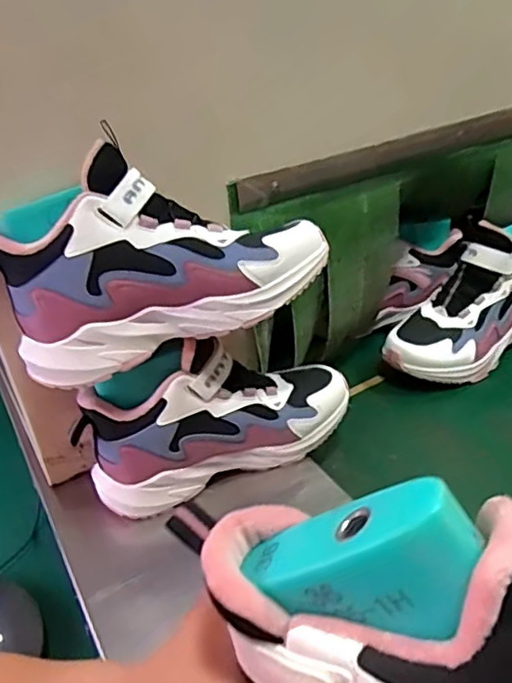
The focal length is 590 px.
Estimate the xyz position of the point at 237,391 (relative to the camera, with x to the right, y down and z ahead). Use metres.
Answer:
(-0.016, 0.043, 0.512)

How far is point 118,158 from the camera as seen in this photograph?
43.6 cm

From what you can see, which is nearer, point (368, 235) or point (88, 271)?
point (88, 271)

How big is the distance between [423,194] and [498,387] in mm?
236

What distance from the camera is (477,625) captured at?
0.173 m

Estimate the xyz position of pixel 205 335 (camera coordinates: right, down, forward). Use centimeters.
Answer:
(-3.9, -0.5, 45.9)

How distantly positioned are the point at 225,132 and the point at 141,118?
9.1 centimetres

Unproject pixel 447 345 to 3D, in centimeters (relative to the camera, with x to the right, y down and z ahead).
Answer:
(21.4, 0.4, 66.9)

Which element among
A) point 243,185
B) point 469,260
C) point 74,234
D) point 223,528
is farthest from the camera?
point 469,260

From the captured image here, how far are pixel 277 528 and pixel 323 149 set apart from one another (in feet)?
1.557

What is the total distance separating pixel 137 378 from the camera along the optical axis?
0.481 meters

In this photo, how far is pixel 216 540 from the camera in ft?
0.762

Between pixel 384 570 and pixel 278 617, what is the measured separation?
1.80 inches

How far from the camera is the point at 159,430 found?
486 mm

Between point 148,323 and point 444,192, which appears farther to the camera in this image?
point 444,192

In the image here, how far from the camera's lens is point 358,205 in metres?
0.607

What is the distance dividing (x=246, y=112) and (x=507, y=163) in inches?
13.83

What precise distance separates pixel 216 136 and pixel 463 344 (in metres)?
0.356

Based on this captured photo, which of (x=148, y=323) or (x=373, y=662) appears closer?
(x=373, y=662)

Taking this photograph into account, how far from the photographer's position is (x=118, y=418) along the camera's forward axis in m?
0.479

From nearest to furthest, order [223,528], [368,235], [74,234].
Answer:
[223,528] < [74,234] < [368,235]

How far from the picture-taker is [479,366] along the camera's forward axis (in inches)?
26.95

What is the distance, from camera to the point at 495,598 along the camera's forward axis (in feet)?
0.552
